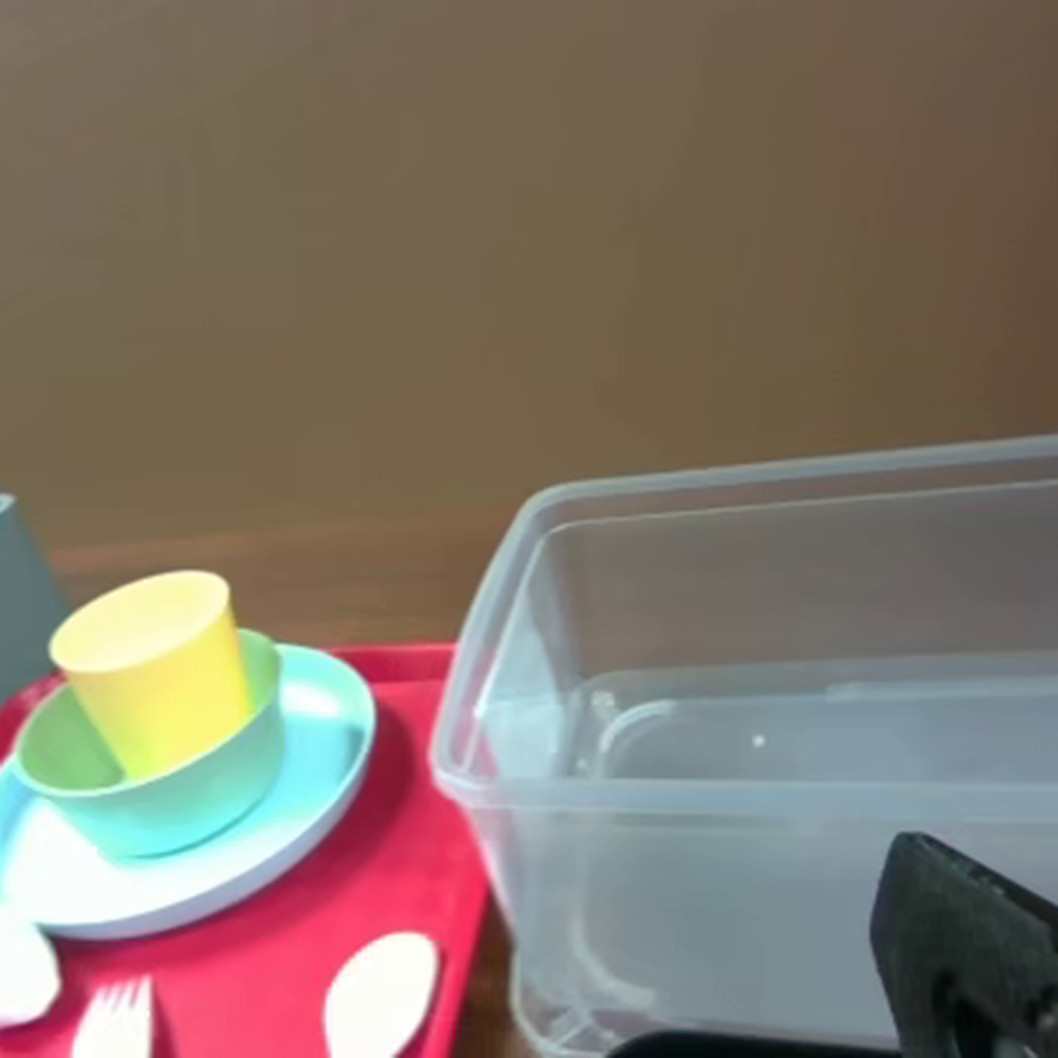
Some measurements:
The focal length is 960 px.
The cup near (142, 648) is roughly 7 centimetres across.
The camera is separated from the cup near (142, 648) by 38 centimetres.
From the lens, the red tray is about 36 centimetres away.
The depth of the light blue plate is 38 centimetres.
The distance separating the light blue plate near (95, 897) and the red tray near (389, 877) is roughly 12 centimetres.
